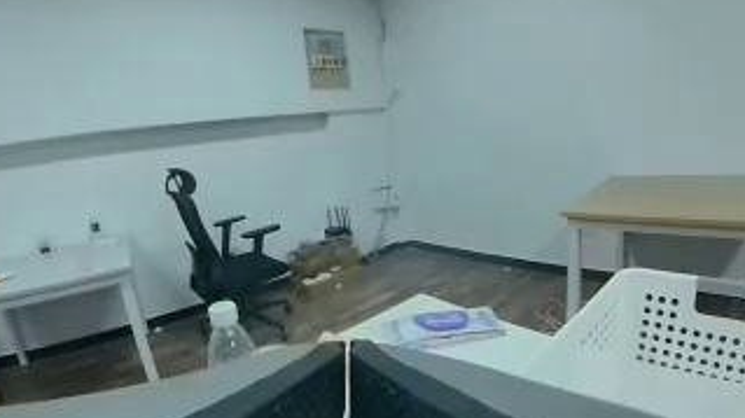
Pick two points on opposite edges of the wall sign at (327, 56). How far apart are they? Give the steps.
Actual size ≈ 55.5 cm
Opposite edges: (324, 31), (331, 89)
Size in pixels = √((331 - 324)² + (89 - 31)²) = 58 px
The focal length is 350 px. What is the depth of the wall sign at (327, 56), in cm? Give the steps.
Depth = focal length · actual size / size in pixels = 350 · 55.5 / 58 = 334.9 cm
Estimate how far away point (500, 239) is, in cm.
273.9
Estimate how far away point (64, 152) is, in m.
2.008
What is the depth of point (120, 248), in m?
1.765
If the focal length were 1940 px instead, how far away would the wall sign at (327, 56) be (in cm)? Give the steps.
Depth = focal length · actual size / size in pixels = 1940 · 55.5 / 58 = 1856.4 cm
